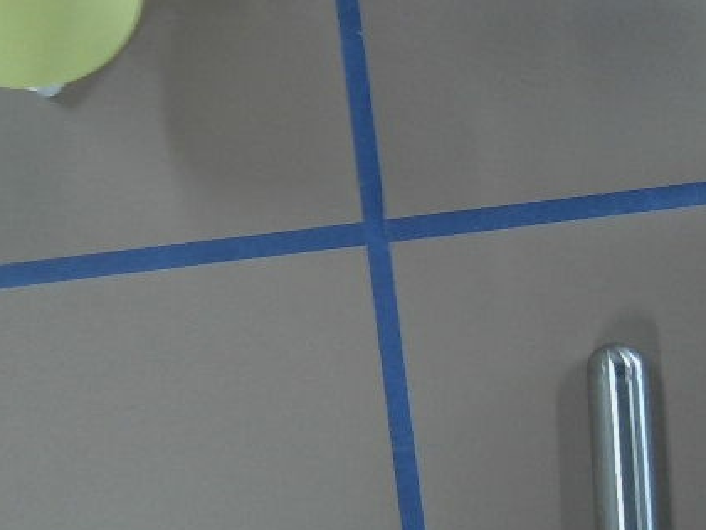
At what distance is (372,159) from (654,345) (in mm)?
144

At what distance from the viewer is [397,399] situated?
332 millimetres

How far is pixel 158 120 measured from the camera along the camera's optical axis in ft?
1.090

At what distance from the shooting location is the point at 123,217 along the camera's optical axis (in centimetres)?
33.4

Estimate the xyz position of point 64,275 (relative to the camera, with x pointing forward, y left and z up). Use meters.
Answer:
(0.336, 0.120, -0.004)

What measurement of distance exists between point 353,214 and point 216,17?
10.0cm

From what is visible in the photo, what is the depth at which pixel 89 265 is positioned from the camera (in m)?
0.335

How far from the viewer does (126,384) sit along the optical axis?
13.24 inches

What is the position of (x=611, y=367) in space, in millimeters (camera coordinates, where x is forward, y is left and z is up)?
(316, -106, -42)

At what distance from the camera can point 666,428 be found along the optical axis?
0.328 meters

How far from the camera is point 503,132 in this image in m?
0.327

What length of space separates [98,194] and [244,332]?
0.275 ft

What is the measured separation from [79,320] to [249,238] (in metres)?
0.079

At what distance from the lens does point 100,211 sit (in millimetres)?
334

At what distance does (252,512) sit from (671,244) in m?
0.211

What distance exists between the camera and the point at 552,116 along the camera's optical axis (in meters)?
0.326

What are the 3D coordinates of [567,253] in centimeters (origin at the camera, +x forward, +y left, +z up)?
(32.8, -9.1, 0.5)

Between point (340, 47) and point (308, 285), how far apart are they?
100 millimetres
